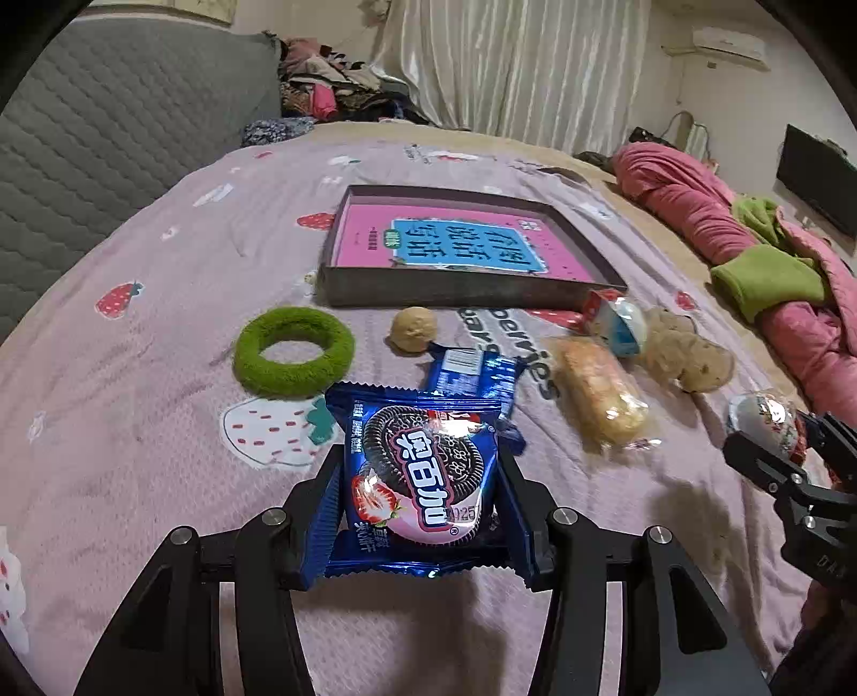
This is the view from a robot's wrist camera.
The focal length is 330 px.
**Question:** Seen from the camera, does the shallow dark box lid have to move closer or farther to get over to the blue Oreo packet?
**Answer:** closer

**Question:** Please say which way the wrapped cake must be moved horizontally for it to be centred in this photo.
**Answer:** left

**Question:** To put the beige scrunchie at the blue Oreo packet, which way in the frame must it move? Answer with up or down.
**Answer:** down

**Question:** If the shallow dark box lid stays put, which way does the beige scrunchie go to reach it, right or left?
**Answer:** left

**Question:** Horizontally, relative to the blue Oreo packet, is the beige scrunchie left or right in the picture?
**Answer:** right

